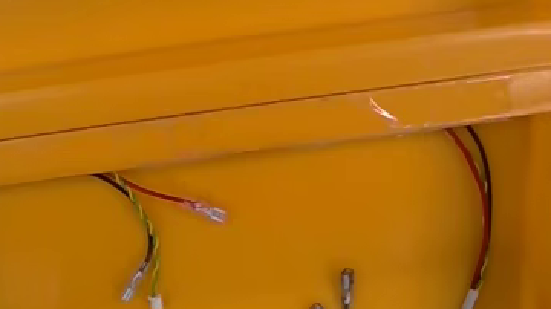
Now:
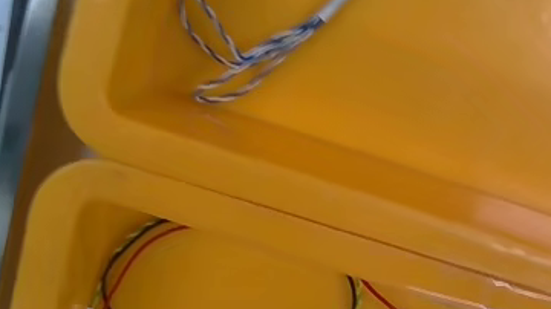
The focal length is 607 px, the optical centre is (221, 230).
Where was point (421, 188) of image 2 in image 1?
[101, 66]
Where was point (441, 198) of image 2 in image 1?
[119, 65]
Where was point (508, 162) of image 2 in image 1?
[203, 2]
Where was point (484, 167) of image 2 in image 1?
[182, 18]
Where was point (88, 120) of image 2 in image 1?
out of view
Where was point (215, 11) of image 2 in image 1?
out of view
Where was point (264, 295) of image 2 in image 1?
[54, 242]
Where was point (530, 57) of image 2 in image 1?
out of view
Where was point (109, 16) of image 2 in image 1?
out of view
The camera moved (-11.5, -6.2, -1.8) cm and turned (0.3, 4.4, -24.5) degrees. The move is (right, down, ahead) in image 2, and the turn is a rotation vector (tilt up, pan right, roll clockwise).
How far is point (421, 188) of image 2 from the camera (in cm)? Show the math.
In image 1: (101, 66)
Lens distortion: small
With the camera's turn undone = (101, 66) rotated by (-0.3, -4.4, 24.5) degrees = (133, 22)
Shift in x = 133 - 421 = -288 px
Pixels from centre = 133 - 221 = -88 px
Depth = (focal length * move right - pixels from centre * move ahead) / shift = (607 * (-11.5) - (-88) * (-1.8)) / (-288) = (-6980.5 - 158.4) / (-288) = -7138.9 / (-288) = 24.8 cm
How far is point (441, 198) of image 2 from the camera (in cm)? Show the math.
In image 1: (119, 65)
Lens distortion: small
With the camera's turn undone = (119, 65) rotated by (-0.3, -4.4, 24.5) degrees = (150, 29)
Shift in x = 150 - 441 = -291 px
Pixels from centre = 150 - 221 = -71 px
Depth = (focal length * move right - pixels from centre * move ahead) / shift = (607 * (-11.5) - (-71) * (-1.8)) / (-291) = (-6980.5 - 127.8) / (-291) = -7108.3 / (-291) = 24.4 cm
